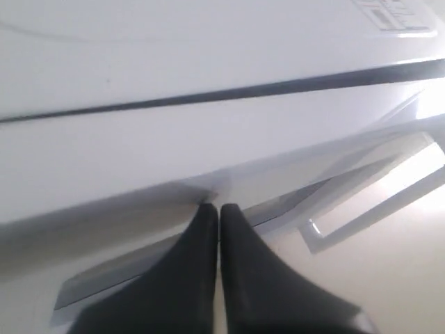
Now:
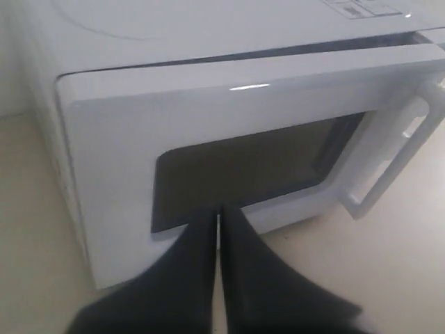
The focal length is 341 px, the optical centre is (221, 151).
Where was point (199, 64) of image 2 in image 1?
[180, 113]
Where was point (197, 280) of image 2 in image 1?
on the gripper
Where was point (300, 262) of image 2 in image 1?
hidden
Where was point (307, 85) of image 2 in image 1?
[341, 150]
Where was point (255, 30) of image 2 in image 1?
[269, 38]
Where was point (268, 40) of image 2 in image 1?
[289, 60]
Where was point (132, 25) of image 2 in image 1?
out of view
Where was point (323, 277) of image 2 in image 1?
hidden
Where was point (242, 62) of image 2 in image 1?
[256, 113]
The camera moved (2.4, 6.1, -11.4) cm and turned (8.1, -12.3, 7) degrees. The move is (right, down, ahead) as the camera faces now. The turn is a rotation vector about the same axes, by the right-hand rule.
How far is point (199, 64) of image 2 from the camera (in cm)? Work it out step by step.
Same point in image 1: (180, 113)
Lens distortion: small
Corrected for the turn = (180, 113) rotated by (-8.1, 12.3, -7) degrees = (252, 162)
Parallax in y = 162 - 64 = 98 px
Pixels from centre = 162 - 151 = 11 px
Depth = (focal length * move down - pixels from centre * move ahead) / parallax = (341 * 6.1 - 11 * (-11.4)) / 98 = (2080.1 - (-125.4)) / 98 = 2205.5 / 98 = 22.5 cm
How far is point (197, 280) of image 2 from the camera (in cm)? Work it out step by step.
Same point in image 1: it moves with the camera, so can't triangulate
Estimated depth ≈ 6.7 cm
